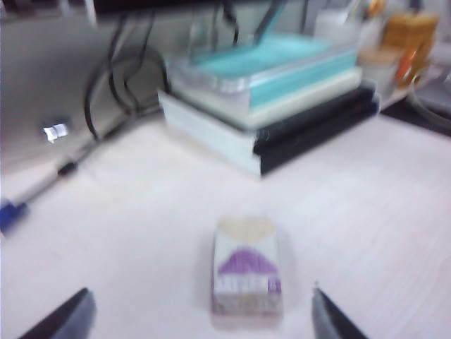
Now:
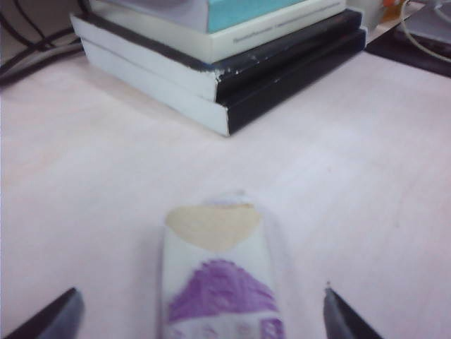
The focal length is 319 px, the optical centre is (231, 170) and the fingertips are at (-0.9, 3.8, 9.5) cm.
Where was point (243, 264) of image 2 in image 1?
[261, 250]
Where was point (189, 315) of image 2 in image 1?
[229, 272]
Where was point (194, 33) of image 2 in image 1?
[240, 111]
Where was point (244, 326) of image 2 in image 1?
[258, 280]
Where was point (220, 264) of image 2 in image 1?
[248, 249]
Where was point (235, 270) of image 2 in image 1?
[256, 253]
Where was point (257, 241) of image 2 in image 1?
[271, 239]
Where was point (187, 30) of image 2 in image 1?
[235, 108]
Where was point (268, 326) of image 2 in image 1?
[272, 282]
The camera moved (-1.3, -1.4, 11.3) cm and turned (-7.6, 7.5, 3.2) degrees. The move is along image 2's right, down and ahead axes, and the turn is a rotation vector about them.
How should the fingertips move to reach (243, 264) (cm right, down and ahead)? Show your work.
Match in image 1: (261, 250)
Lens distortion: small
Without the rotation = (261, 250) rotated by (7.6, -7.5, -3.2) degrees = (222, 205)
Shift in y = 205 - 264 = -59 px
Pixels from centre = 205 - 170 = 35 px
Depth = (focal length × move down - pixels from centre × move ahead) / shift = (319 × (-1.4) - 35 × 11.3) / (-59) = (-446.6 - 395.5) / (-59) = -842.1 / (-59) = 14.3 cm
Right of the camera = (x - centre x) × depth / focal length = (243 - 231) × 14.3 / 319 = 0.5 cm
Down from the camera = (y - centre y) × depth / focal length = (264 - 170) × 14.3 / 319 = 4.2 cm
From the fingertips = (right, down, depth) - fingertips = (0.5, 4.2, 14.3) - (-0.9, 3.8, 9.5) = (1.4, 0.4, 4.8) cm
Between the fingers? no
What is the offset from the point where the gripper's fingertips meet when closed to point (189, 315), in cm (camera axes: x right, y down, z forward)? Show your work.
Match in image 1: (229, 272)
Lens distortion: small
Without the rotation = (229, 272) rotated by (7.6, -7.5, -3.2) degrees = (192, 229)
Shift in y = 229 - 315 = -86 px
Pixels from centre = 229 - 170 = 59 px
Depth = (focal length × move down - pixels from centre × move ahead) / shift = (319 × (-1.4) - 59 × 11.3) / (-86) = (-446.6 - 666.7) / (-86) = -1113.3 / (-86) = 12.9 cm
Right of the camera = (x - centre x) × depth / focal length = (189 - 231) × 12.9 / 319 = -1.7 cm
Down from the camera = (y - centre y) × depth / focal length = (315 - 170) × 12.9 / 319 = 5.9 cm
From the fingertips = (right, down, depth) - fingertips = (-1.7, 5.9, 12.9) - (-0.9, 3.8, 9.5) = (-0.8, 2.1, 3.4) cm
Between the fingers? no
